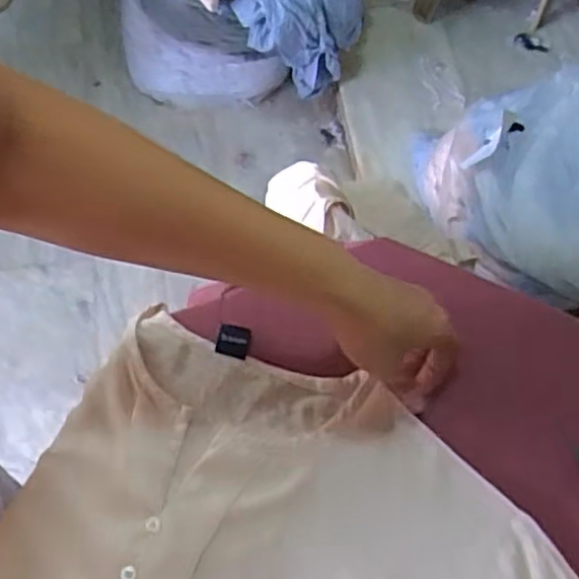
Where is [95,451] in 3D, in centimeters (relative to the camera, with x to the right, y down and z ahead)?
(-14.0, 11.6, 49.9)

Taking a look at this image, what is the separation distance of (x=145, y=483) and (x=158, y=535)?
0.036 meters

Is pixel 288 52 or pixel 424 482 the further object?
pixel 288 52

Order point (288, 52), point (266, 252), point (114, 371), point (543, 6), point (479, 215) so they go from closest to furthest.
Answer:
point (266, 252) → point (114, 371) → point (479, 215) → point (288, 52) → point (543, 6)

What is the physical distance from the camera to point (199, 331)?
556 millimetres

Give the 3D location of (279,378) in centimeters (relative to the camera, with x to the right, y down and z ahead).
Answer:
(-0.8, 6.6, 52.9)

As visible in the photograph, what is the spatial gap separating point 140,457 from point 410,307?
217mm

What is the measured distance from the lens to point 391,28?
68.62 inches

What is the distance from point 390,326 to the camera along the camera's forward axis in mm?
433

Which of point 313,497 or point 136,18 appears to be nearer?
point 313,497

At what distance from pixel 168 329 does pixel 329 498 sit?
0.570ft

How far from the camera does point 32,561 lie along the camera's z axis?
47.7cm

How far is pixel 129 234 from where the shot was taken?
1.232 feet

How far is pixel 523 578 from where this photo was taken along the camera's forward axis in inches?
18.62

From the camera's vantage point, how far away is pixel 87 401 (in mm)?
516

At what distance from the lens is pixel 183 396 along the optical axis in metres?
0.526

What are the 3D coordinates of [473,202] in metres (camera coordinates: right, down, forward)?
(0.331, -0.160, 1.267)

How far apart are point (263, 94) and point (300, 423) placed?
1.208m

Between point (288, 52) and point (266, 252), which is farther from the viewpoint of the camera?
point (288, 52)

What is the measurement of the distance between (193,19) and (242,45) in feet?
0.397

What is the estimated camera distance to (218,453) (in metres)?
0.503

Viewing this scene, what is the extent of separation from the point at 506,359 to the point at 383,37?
4.582 ft

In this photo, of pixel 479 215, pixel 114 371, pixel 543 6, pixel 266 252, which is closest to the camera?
pixel 266 252
